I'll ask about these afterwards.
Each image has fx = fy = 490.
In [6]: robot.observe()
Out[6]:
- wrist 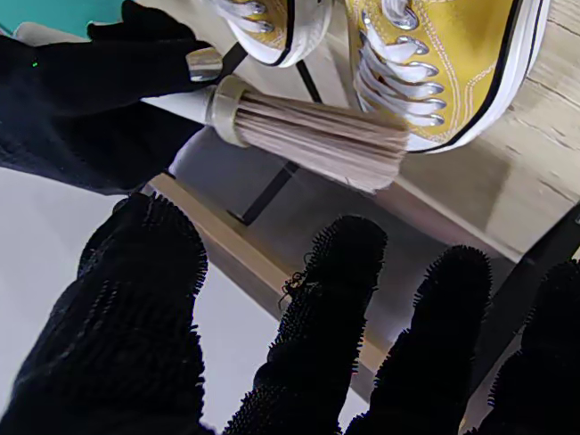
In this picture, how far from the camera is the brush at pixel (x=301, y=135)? Around 20.2 cm
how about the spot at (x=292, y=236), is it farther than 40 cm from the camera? Yep
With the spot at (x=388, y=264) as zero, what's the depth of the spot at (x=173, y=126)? Around -32.0 cm
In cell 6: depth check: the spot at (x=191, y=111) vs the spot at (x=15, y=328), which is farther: The spot at (x=15, y=328)
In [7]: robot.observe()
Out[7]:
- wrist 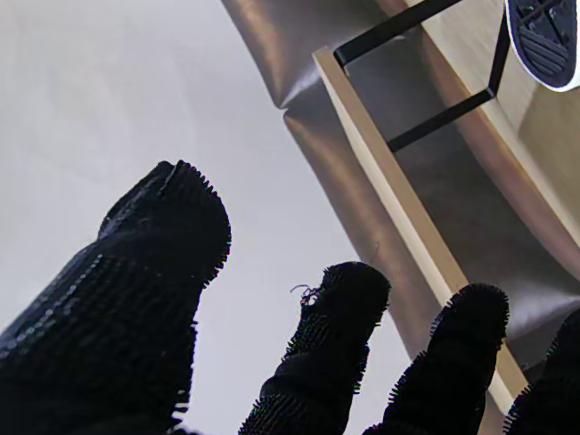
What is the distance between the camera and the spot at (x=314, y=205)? Around 59.7 cm
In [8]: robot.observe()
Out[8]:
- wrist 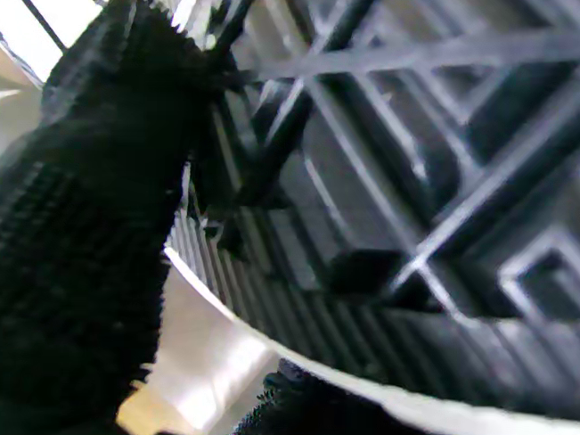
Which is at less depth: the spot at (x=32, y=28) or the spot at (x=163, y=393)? The spot at (x=32, y=28)
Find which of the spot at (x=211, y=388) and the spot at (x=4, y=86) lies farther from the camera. The spot at (x=4, y=86)
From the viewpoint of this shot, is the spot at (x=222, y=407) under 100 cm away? Yep
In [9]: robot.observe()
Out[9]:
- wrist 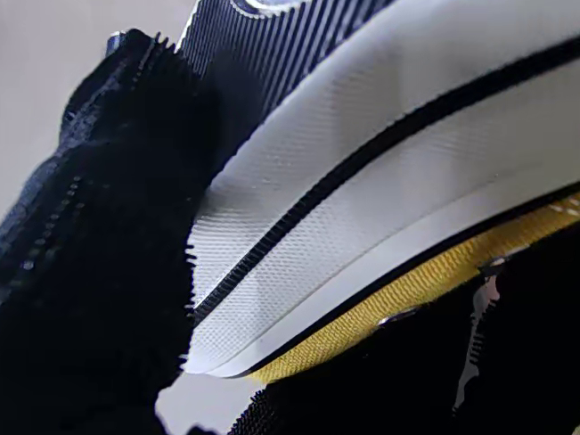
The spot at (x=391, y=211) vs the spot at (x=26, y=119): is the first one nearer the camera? Yep
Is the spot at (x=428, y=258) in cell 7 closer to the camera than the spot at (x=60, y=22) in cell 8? Nope
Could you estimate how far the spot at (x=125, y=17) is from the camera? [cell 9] Around 71.2 cm
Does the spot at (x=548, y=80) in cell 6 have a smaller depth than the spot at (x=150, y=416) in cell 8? Yep
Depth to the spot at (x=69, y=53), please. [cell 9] Around 70.5 cm
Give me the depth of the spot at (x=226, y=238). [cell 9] Around 9.6 cm
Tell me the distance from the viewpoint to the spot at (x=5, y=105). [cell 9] Around 69.0 cm
